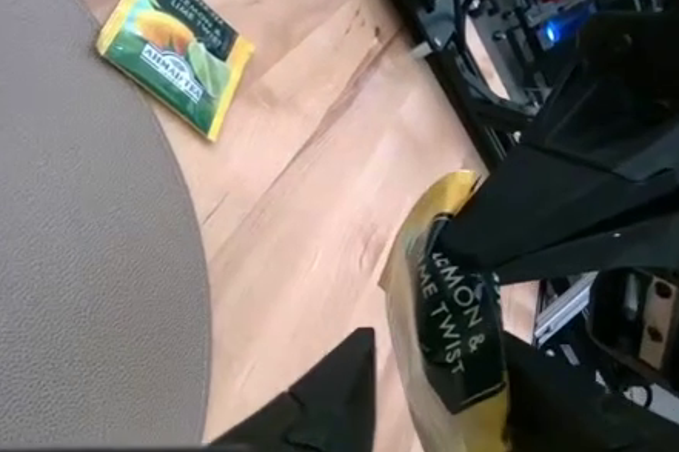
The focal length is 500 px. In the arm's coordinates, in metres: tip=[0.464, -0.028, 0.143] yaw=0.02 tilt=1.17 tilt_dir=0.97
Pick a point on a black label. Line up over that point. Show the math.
Black label: pixel (453, 342)
Spot straight below the gripper: (104, 427)
Offset right in the image ~ -0.010 m (measured in the arm's xy plane; from this camera angle, the point appears right of the landing spot)
Offset up in the image ~ -0.002 m
Image right, in the arm's axes = (cos(yaw), sin(yaw)) = (cos(0.02), sin(0.02)) = (1.000, 0.020)
Image up, in the arm's axes = (-sin(yaw), cos(yaw)) = (-0.020, 1.000)
Move = offset right * image right + offset up * image up = -0.010 * (1.000, 0.020) + (-0.002) * (-0.020, 1.000) = (-0.010, -0.002) m
Target = tip + move = (0.464, -0.028) + (-0.010, -0.002) = (0.454, -0.030) m
Length of the move = sqrt((-0.010)**2 + (-0.002)**2) = 0.010 m
Already lined up (within 0.02 m)? 0.010 < 0.02, so yes
